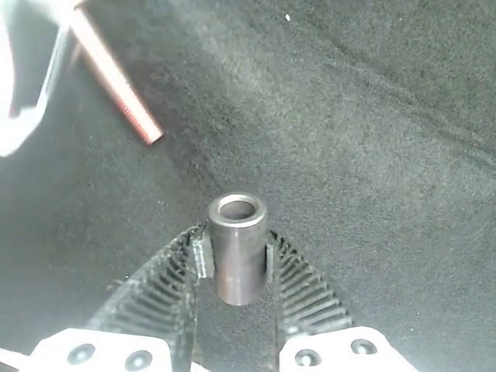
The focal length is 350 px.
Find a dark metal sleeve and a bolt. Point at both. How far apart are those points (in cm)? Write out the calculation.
Dark metal sleeve: pixel (237, 240), depth ≈ 11.4 cm
Bolt: pixel (116, 81), depth ≈ 17.8 cm
Difference in the image plane ≈ 9.6 cm
Depth difference = 17.8 − 11.4 = 6.4 cm
Total distance = √(difference in the image plane² + depth difference²) = √(9.6² + 6.4²) = 11.5 cm
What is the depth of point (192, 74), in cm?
17.9
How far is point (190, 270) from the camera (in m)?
0.106
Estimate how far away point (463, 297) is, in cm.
22.1
